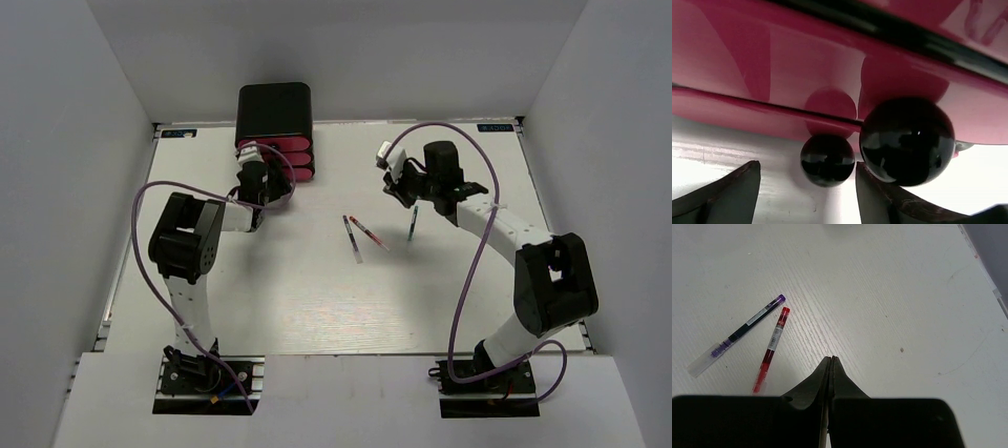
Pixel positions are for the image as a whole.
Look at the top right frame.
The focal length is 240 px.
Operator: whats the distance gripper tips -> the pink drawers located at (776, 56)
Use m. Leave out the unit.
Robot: 0.093
